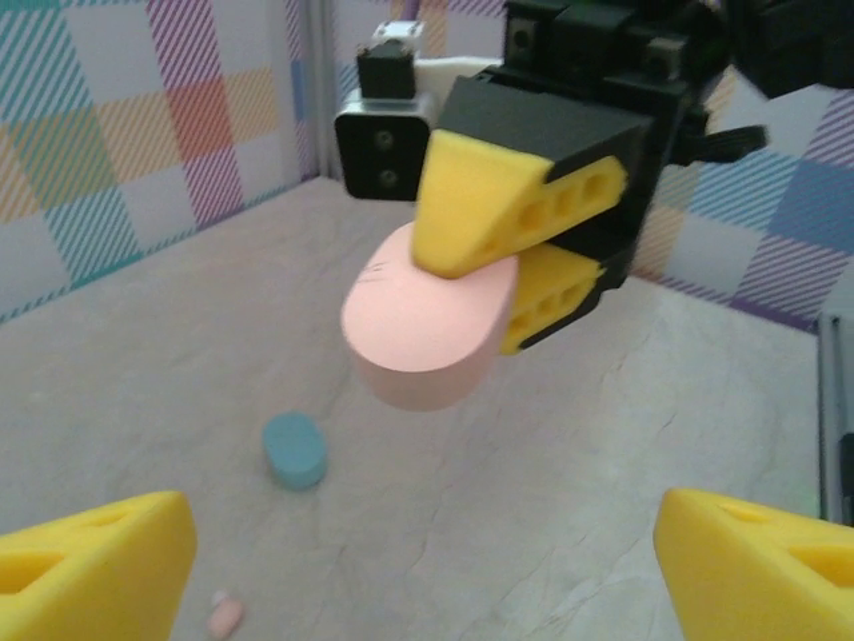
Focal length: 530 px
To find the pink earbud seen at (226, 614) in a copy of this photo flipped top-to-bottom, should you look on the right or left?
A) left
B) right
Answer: A
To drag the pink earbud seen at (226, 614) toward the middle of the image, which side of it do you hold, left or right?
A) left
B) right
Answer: B
